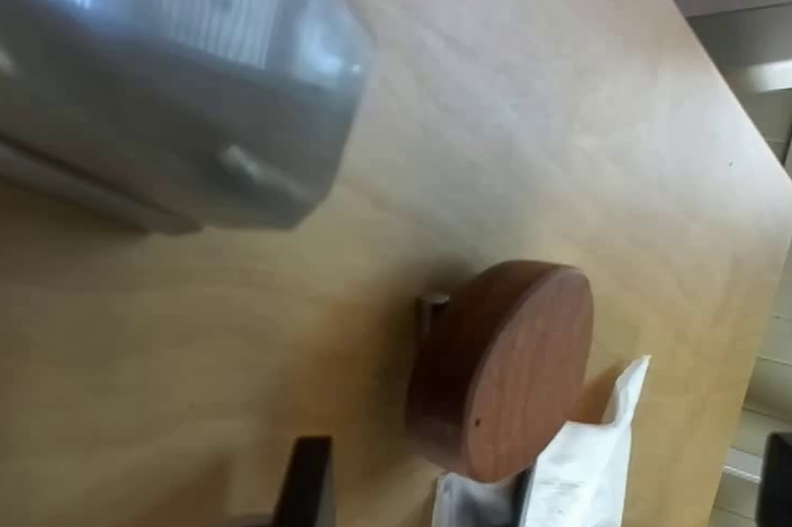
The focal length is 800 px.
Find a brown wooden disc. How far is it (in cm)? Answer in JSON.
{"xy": [506, 345], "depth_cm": 18.4}
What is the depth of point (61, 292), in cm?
11.8
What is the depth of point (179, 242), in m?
0.133
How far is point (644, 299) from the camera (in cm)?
34.1
